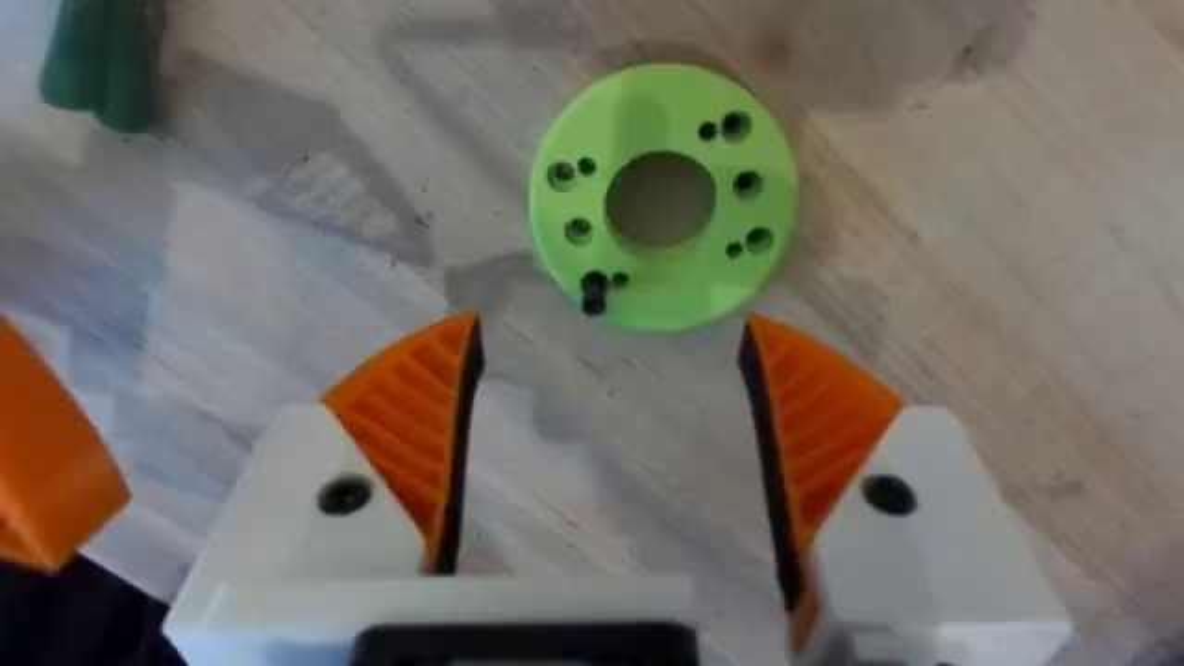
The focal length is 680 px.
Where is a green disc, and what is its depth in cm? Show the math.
Location: (676, 110)
Opposite edges: (530, 197), (798, 197)
Apparent size = 798 - 530 = 268 px
True size ≈ 8.8 cm
Depth = focal length × true size / apparent size = 680 × 8.8 / 268 = 22.3 cm
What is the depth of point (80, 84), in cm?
21.0
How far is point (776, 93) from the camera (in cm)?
22.6
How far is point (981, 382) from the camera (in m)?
0.264
